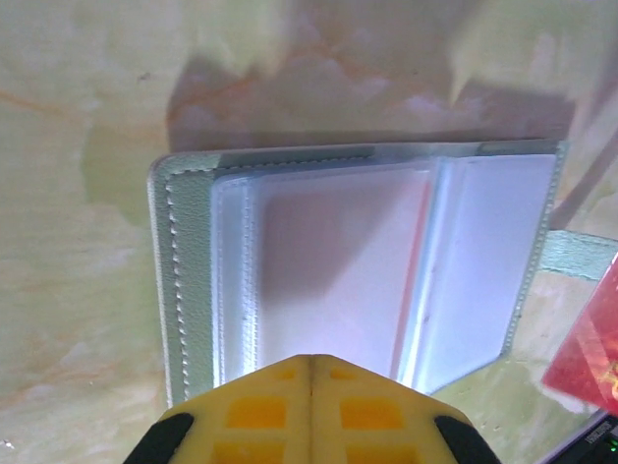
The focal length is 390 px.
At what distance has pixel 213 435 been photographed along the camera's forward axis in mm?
59

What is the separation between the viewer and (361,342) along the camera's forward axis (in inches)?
4.65

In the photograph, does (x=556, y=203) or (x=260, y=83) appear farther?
(x=556, y=203)

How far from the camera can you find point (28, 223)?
0.070 meters

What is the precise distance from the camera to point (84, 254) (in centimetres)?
7.7

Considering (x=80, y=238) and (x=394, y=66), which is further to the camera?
(x=394, y=66)

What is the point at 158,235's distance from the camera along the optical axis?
7.6 cm

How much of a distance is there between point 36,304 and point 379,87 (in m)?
0.093

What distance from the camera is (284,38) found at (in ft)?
0.276

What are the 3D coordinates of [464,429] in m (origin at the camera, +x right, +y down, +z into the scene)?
(0.024, 0.031, 0.060)

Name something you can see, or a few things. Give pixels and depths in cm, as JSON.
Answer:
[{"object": "card holder", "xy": [357, 261], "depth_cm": 10.5}]

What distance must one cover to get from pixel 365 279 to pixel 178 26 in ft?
0.250

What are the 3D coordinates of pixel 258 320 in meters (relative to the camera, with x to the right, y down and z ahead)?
(-0.012, 0.022, 0.094)

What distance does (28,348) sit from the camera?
0.077 m

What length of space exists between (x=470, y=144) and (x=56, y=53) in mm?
110

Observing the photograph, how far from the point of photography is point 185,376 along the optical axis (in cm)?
9.1

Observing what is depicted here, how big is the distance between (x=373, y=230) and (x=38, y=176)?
76mm

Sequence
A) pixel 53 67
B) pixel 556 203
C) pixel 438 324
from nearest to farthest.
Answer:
1. pixel 53 67
2. pixel 438 324
3. pixel 556 203
